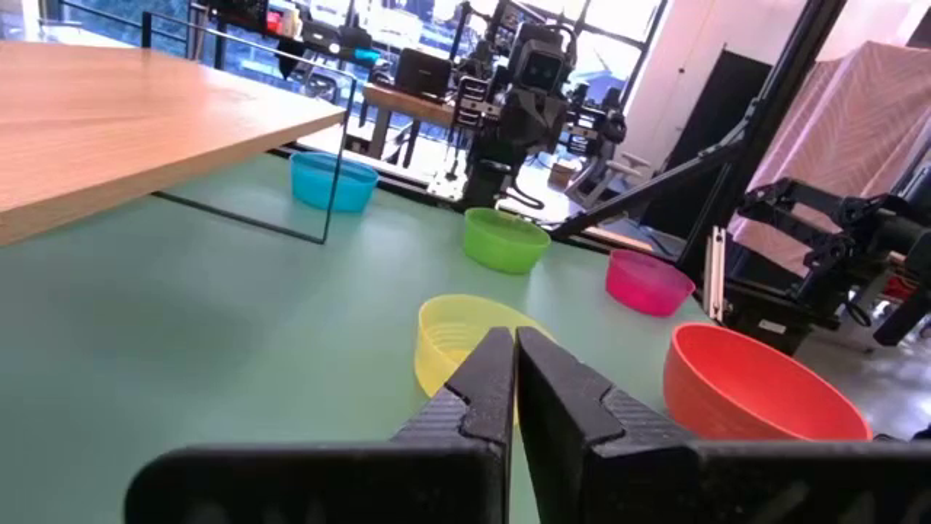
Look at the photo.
Shift needed to aim at the red bowl at x=771, y=392, excluding any forward motion in cm? Use signs: + is left and down.
[-26.1, 19.4]
How far should the end effector advance along its axis to be level with the red bowl at x=771, y=392 in cm?
26.1
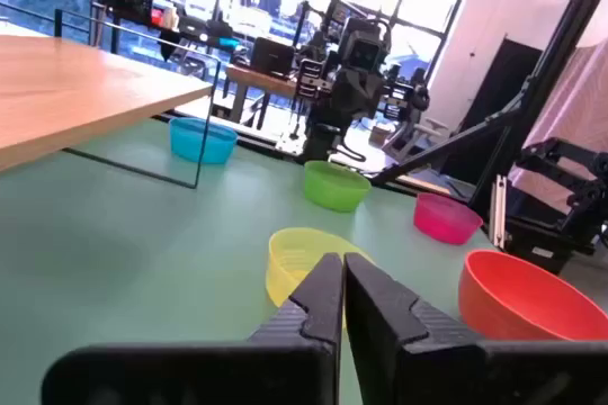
Shift needed to aim at the red bowl at x=503, y=315, excluding any forward motion in cm? Use signs: + is left and down.
[-16.8, 15.1]
How far should the end effector advance along its axis to be level with the red bowl at x=503, y=315 in cm?
18.0
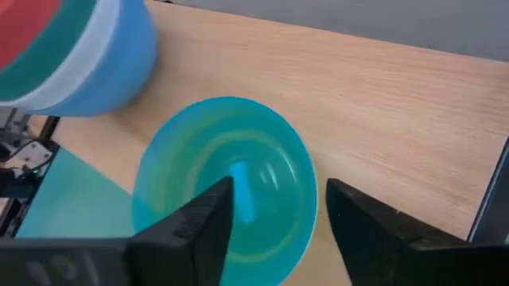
Shift needed to aim at the green bowl at x=30, y=68, excluding any forward motion in cm? Use signs: + is left and down.
[16.7, -4.3]
How far should the end effector advance along its axis to be level with the green bowl at x=30, y=68 in cm?
8.7
